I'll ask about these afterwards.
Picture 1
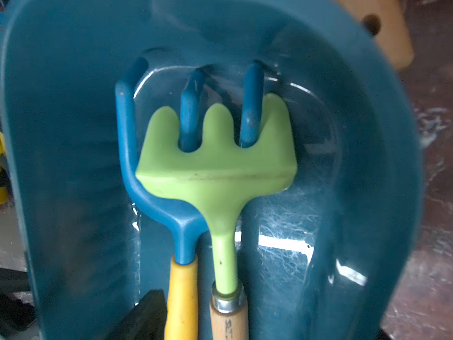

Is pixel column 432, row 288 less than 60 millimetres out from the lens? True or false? false
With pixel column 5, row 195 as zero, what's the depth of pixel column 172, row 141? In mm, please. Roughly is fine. -174 millimetres
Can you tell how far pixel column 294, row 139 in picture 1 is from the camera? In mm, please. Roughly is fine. 115 millimetres
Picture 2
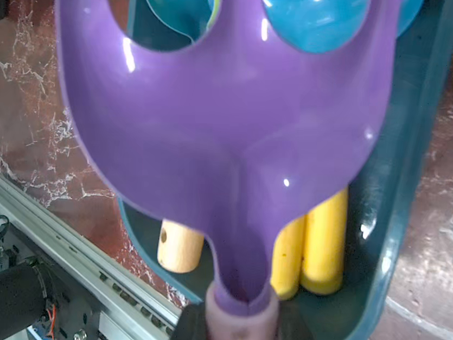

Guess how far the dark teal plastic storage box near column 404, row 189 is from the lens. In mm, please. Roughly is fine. 134 millimetres
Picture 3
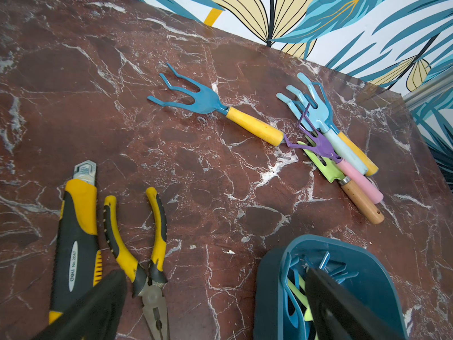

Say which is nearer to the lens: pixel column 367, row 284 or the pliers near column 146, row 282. the pliers near column 146, row 282
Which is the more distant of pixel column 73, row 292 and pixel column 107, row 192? pixel column 107, row 192
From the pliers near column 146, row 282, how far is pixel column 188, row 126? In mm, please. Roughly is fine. 194 millimetres
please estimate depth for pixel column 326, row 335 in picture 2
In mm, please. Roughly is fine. 180 millimetres
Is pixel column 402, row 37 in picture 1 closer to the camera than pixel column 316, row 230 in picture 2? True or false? true
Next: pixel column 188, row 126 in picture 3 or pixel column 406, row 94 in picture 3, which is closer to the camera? pixel column 188, row 126 in picture 3
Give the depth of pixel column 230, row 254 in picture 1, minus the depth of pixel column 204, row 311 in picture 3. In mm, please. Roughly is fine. -84 millimetres
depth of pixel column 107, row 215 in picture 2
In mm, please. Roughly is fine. 367 millimetres
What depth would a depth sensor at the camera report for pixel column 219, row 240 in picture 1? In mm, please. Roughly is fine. 119 millimetres
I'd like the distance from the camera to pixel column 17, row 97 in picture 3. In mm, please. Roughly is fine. 206 millimetres
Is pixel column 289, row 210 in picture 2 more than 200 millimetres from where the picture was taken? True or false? false
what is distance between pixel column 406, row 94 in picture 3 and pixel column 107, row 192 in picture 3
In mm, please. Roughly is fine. 870 millimetres
